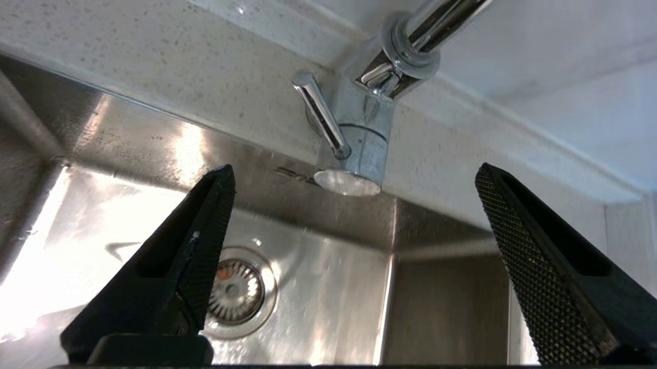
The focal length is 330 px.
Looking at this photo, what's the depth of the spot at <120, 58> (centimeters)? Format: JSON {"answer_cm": 25.8}
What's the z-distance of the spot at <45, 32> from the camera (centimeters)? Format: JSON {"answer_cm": 23.7}
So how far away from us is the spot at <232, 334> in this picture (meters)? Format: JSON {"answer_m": 0.434}
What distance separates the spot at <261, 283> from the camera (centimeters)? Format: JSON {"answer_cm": 46.3}
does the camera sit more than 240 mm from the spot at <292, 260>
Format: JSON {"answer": true}
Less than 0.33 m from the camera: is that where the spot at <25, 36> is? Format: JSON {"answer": true}
